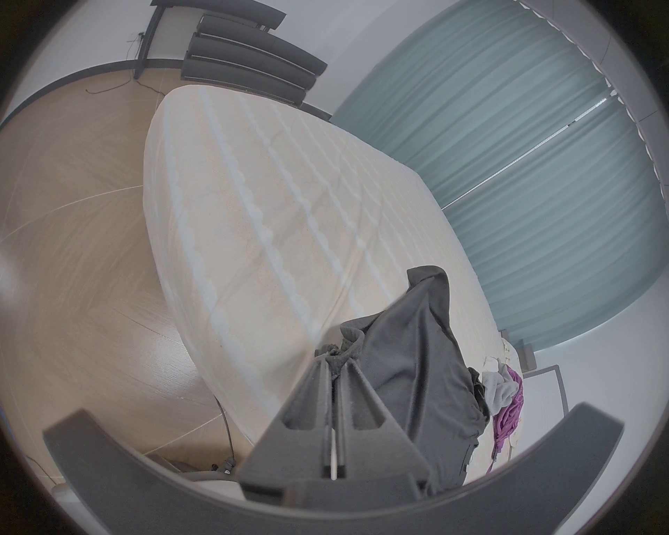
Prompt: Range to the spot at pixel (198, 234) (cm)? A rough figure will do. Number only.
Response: 15

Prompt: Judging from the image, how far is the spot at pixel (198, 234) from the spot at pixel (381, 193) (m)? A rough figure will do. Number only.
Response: 0.44

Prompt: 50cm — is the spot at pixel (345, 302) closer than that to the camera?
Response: Yes

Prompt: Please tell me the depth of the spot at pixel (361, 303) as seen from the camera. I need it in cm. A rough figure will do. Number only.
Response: 24

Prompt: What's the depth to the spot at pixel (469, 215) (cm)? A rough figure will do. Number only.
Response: 128

